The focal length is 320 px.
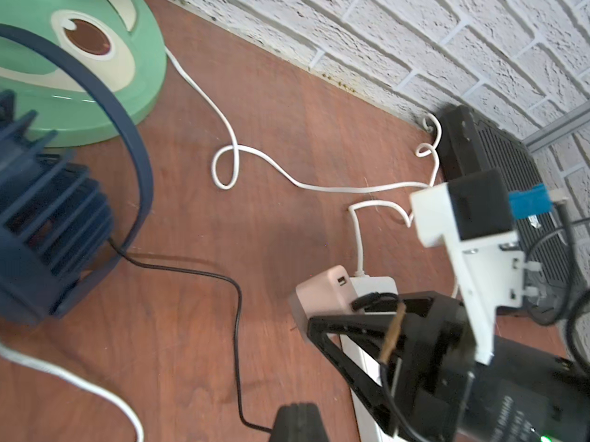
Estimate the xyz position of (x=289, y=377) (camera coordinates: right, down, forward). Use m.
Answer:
(-0.004, 0.130, 0.275)

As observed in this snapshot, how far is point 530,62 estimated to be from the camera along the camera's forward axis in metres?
0.578

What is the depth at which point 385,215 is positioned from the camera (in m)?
0.443

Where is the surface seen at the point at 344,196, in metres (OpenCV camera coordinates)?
(0.064, -0.029, 0.405)

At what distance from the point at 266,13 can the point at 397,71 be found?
249mm

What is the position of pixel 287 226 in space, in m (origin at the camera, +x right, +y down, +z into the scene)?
(-0.007, 0.006, 0.332)

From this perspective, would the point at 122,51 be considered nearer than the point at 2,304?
No

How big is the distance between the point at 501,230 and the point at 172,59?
32.0cm

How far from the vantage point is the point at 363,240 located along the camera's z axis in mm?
396

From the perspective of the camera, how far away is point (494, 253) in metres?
0.156

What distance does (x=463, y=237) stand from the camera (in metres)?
0.156

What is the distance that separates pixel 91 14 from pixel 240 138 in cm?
15.3

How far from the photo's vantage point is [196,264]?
0.862ft

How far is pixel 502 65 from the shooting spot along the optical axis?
0.578m

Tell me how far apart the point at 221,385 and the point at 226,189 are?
16.0 centimetres

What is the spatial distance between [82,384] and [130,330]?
3.8 cm

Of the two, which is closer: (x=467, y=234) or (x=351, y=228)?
(x=467, y=234)

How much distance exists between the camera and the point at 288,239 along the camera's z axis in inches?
12.86

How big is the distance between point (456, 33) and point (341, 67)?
18.9 centimetres

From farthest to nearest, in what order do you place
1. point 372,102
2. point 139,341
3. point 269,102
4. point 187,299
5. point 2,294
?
point 372,102 → point 269,102 → point 187,299 → point 139,341 → point 2,294

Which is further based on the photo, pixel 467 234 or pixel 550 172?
pixel 550 172

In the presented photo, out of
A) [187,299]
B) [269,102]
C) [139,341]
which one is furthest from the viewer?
[269,102]

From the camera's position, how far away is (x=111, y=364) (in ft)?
0.677
